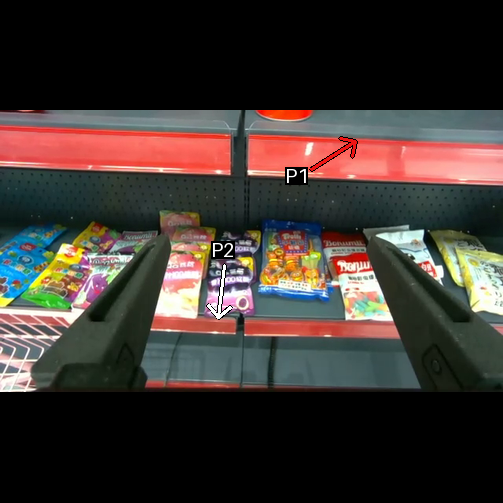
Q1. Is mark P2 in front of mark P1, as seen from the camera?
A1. No.

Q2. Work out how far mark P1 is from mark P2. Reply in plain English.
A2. It's about 0.420 meters.

